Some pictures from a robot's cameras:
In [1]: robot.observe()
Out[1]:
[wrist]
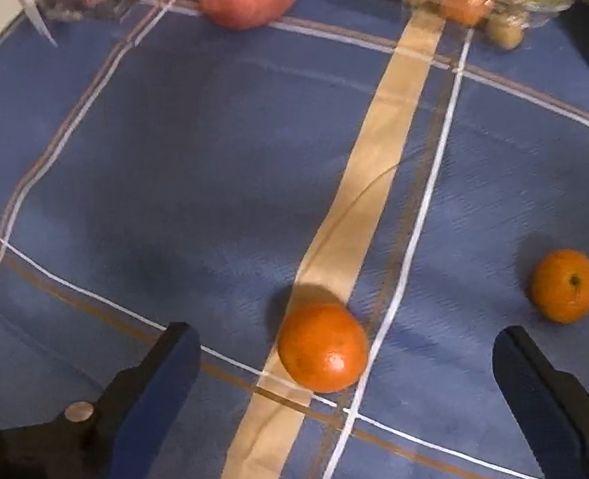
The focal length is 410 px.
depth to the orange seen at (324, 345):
157 millimeters
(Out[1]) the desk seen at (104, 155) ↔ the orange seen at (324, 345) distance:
177 millimeters
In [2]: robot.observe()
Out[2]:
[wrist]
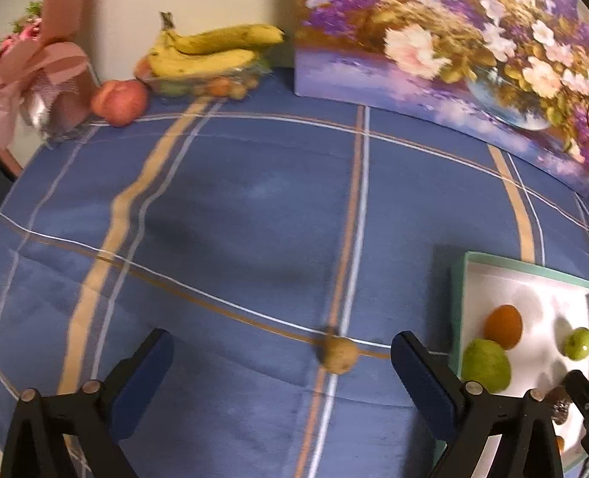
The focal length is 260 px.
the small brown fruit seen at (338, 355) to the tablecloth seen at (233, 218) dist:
144 millimeters
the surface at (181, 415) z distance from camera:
149 millimeters
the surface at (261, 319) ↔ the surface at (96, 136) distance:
399 millimeters
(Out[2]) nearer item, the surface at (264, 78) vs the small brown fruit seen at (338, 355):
the small brown fruit seen at (338, 355)
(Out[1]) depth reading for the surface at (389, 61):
239 millimeters
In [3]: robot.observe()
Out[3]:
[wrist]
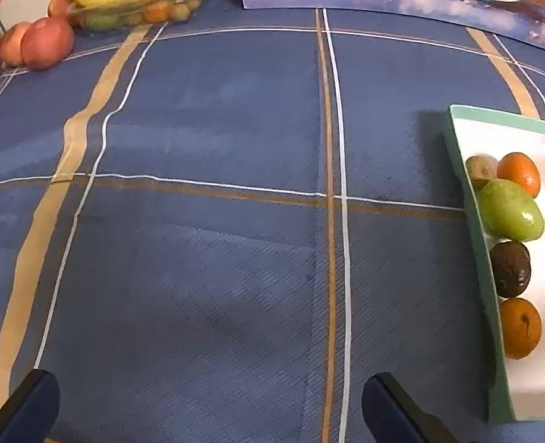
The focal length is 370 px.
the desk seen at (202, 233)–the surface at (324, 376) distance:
120 millimeters
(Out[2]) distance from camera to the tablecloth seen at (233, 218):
227 millimeters
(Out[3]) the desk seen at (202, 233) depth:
240 millimeters
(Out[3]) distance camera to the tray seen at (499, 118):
260 millimeters
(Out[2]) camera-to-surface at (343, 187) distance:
242 millimeters
